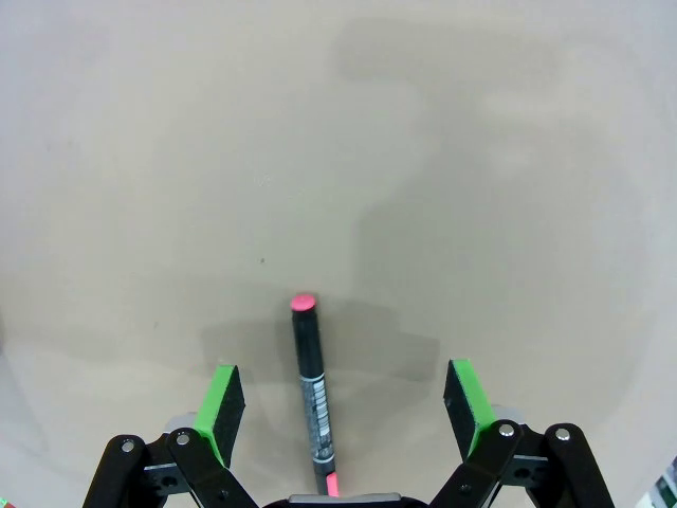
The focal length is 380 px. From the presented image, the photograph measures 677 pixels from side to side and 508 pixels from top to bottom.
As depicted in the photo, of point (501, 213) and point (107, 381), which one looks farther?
point (107, 381)

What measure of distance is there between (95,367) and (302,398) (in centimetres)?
11.1

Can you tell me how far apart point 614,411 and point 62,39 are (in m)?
0.330

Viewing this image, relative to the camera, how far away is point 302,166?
128 millimetres

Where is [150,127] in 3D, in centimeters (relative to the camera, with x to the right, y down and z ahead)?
(-6.9, -5.1, 12.3)

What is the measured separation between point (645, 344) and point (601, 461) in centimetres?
9.7

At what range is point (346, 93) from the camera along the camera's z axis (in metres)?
0.118

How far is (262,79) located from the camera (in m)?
0.117

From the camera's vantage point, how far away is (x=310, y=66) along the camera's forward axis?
0.378 feet

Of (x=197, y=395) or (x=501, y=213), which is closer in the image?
(x=501, y=213)

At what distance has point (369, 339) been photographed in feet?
0.503

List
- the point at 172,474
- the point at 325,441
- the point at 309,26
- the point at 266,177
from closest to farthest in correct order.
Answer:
the point at 172,474
the point at 309,26
the point at 266,177
the point at 325,441

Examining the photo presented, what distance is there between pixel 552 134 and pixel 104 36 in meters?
0.173

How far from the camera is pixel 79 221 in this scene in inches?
5.44

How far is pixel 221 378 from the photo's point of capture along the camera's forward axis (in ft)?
0.412

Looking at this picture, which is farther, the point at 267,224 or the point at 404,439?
the point at 404,439

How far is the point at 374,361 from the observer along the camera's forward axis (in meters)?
0.158

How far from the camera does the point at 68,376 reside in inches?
6.82

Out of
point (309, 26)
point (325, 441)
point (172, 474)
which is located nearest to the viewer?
point (172, 474)

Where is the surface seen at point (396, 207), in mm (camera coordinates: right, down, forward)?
(20, -20, 133)

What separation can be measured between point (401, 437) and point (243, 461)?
0.285 feet

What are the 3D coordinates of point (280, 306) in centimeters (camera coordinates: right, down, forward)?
(-2.3, 1.6, 14.9)

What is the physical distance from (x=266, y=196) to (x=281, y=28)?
5.9cm
